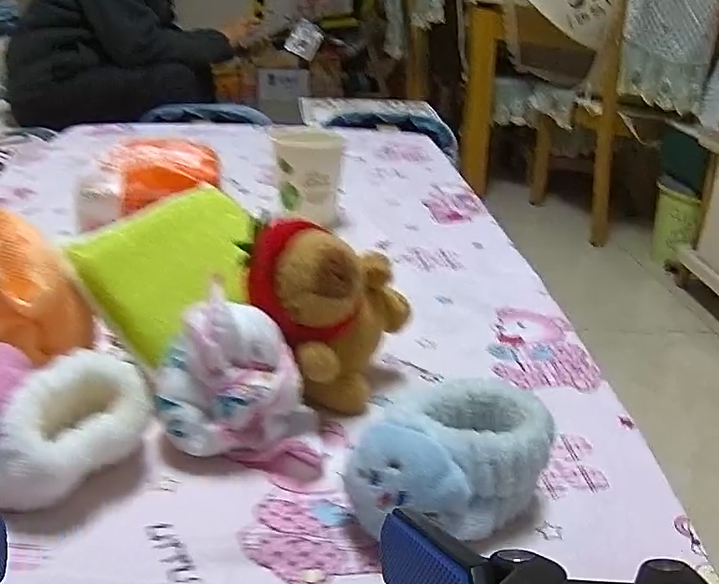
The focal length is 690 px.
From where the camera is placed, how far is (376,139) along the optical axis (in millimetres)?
924

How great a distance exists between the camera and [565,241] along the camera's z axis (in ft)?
6.090

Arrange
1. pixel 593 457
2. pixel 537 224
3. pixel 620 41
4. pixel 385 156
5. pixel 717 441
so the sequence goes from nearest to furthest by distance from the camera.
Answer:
1. pixel 593 457
2. pixel 385 156
3. pixel 717 441
4. pixel 620 41
5. pixel 537 224

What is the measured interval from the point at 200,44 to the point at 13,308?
4.243ft

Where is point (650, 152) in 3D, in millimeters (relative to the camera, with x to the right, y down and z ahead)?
(880, -417, 1904)

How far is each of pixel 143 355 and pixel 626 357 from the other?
3.901 feet

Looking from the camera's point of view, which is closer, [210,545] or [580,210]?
[210,545]

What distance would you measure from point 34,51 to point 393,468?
1.448 m

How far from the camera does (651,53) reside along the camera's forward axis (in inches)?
60.41

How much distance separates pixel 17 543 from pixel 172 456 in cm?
7.9

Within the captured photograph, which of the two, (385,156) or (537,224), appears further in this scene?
(537,224)

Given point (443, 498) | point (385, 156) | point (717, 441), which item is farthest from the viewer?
point (717, 441)

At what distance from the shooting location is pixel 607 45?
5.182ft

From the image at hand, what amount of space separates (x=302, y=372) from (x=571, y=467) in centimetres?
12.9

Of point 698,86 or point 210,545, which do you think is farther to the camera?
point 698,86

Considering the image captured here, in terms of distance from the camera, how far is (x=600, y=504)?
27.1cm

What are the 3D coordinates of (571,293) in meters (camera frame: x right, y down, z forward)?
(0.493, -0.003, 1.550)

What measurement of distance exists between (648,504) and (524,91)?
1.866m

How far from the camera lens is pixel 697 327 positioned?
1433 mm

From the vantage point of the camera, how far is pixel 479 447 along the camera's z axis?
0.234 metres

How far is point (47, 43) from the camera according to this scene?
4.389 feet

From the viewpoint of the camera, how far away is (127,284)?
0.998 ft

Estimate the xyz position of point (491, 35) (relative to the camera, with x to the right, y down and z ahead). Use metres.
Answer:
(0.407, -0.730, 1.879)
